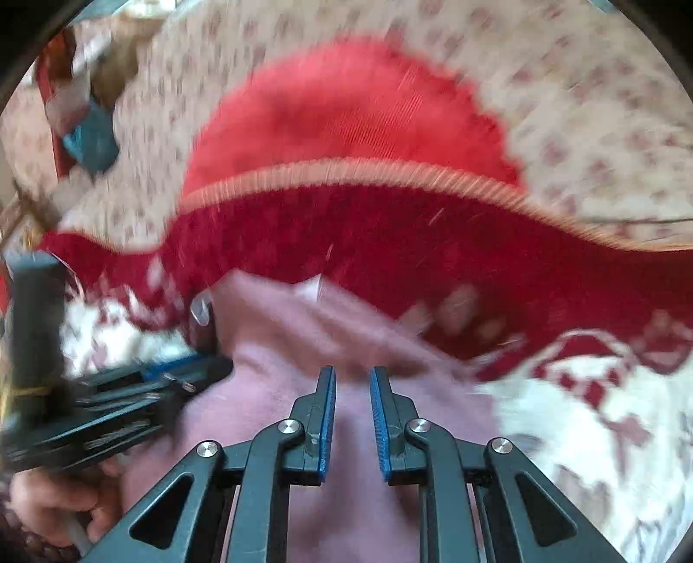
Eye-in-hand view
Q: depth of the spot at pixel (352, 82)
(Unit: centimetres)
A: About 15.9 cm.
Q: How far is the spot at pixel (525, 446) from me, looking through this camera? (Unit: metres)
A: The spot at pixel (525, 446) sits about 0.123 m away.
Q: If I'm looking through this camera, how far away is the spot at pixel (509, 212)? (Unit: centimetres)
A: 15.5 cm, roughly.
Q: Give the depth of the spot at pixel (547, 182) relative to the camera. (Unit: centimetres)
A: Roughly 18.9 cm from the viewpoint.
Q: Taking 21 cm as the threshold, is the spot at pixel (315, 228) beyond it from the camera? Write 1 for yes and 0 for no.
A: 0
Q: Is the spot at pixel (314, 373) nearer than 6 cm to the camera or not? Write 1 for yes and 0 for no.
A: 0
